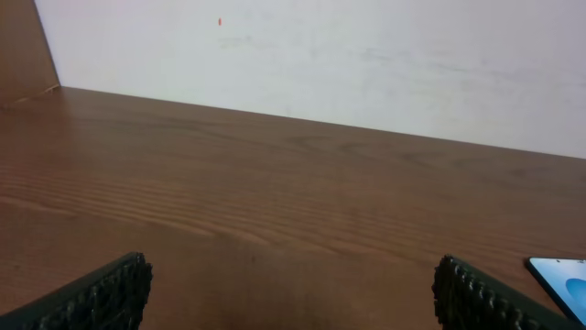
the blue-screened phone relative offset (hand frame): right: 284 millimetres, down: 170 millimetres, forward: 161 millimetres
